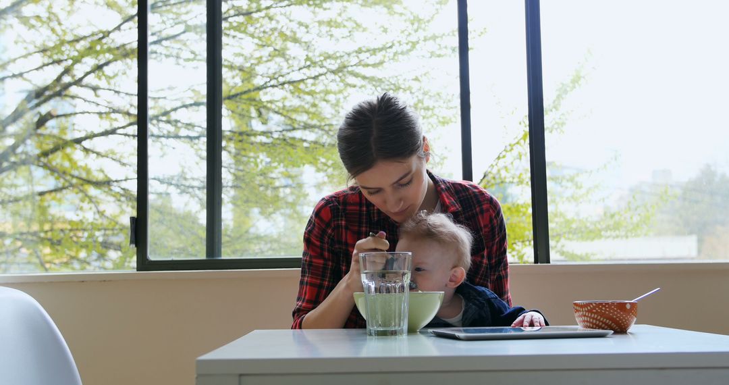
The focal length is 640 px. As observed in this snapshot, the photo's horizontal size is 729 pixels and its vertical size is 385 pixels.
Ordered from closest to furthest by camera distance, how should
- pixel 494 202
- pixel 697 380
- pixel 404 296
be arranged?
pixel 697 380 → pixel 404 296 → pixel 494 202

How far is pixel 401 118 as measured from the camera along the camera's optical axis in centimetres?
162

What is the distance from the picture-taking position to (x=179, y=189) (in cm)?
271

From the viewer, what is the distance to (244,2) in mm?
2803

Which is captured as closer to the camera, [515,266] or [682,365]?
[682,365]

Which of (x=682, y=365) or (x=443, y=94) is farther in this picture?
(x=443, y=94)

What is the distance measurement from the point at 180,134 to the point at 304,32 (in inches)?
27.0

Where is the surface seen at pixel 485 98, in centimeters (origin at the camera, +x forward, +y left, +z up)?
(268, -51, 39)

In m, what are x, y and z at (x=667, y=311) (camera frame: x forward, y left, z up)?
(2.37, -1.12, -0.44)

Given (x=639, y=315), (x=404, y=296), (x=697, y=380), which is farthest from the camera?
(x=639, y=315)

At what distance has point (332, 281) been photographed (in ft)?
5.59

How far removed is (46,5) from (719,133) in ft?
9.69

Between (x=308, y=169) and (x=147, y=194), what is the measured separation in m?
0.68

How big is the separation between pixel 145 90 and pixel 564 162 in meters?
1.77

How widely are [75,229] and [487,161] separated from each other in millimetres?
1806

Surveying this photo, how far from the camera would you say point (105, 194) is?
9.14 ft

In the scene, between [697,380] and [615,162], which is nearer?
[697,380]

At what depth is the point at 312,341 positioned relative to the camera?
1.00m

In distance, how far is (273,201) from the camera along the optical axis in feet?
8.93

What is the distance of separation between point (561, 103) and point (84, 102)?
6.78ft

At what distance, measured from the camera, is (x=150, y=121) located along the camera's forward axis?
8.95ft

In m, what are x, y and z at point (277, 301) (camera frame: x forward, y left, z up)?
(2.42, 0.33, -0.41)

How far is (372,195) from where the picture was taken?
1.60 meters
